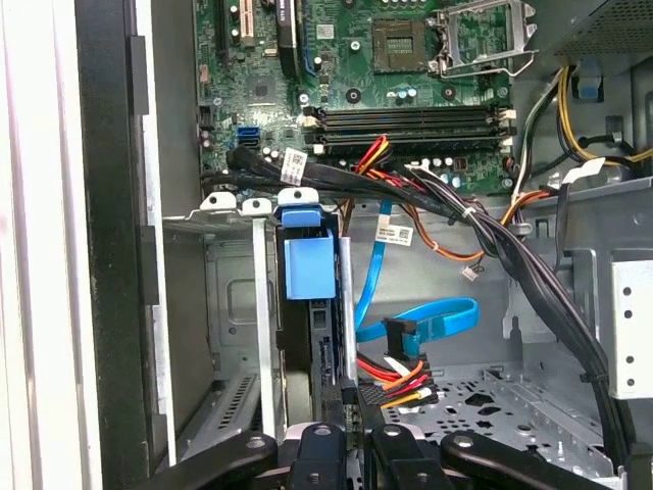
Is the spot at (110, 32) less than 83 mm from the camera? Nope.
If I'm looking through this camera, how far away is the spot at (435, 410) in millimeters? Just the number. 273
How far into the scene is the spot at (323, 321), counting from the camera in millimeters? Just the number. 179
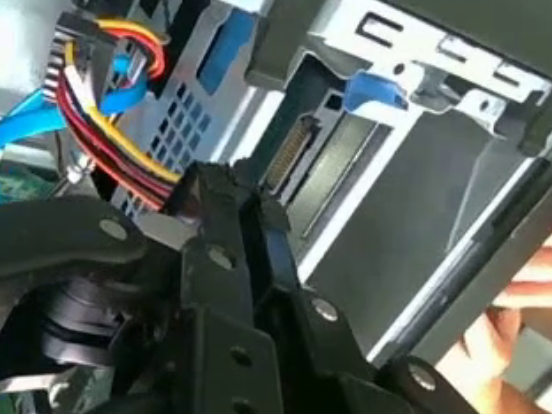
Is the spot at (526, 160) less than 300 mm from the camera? Yep.
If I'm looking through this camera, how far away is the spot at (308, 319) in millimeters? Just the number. 123
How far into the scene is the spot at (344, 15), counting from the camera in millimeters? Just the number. 150
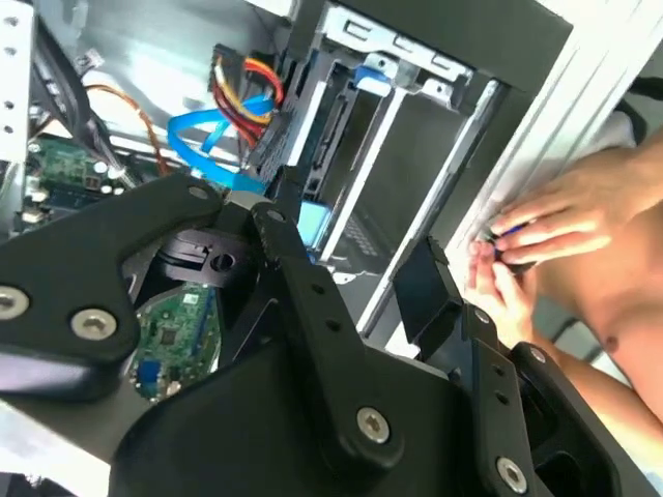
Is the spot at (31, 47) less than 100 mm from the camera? Nope.
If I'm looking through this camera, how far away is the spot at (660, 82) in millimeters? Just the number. 790
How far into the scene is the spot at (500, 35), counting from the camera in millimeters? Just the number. 187
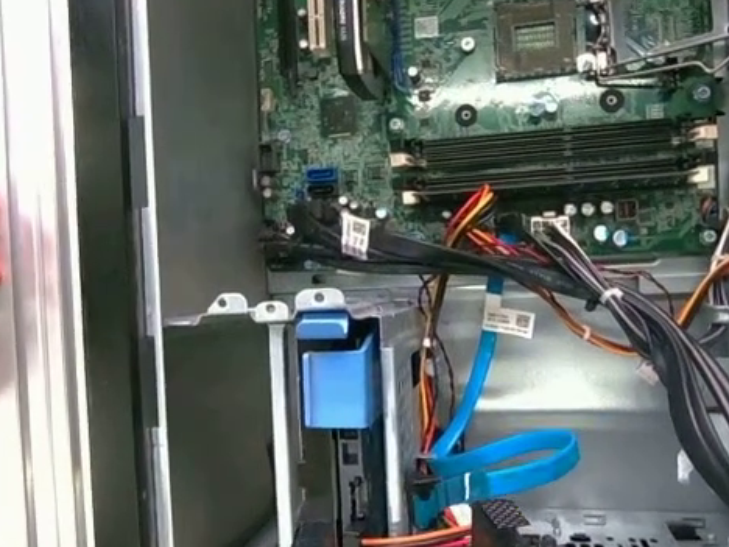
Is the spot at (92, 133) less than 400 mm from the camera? Yep.
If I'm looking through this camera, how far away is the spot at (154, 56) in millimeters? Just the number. 231
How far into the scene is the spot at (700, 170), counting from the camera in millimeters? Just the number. 292
